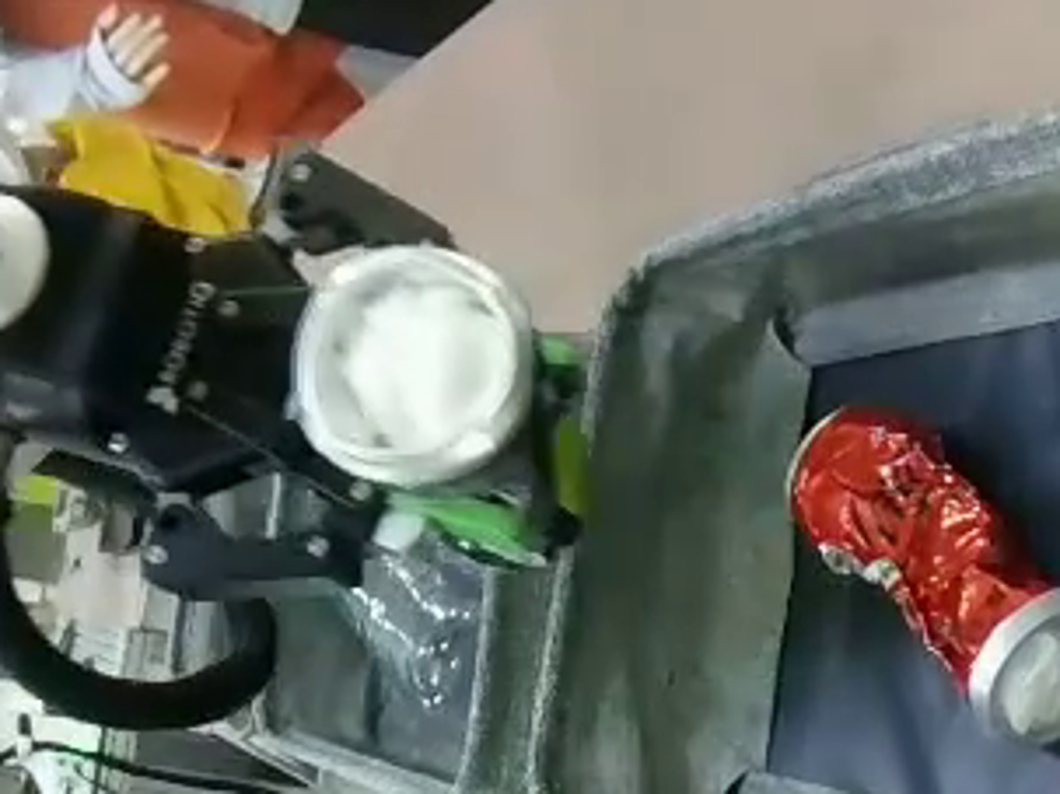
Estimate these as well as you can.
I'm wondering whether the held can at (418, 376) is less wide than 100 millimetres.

yes

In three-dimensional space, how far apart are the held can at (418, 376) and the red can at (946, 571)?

about 179 millimetres

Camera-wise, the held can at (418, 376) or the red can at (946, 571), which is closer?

the held can

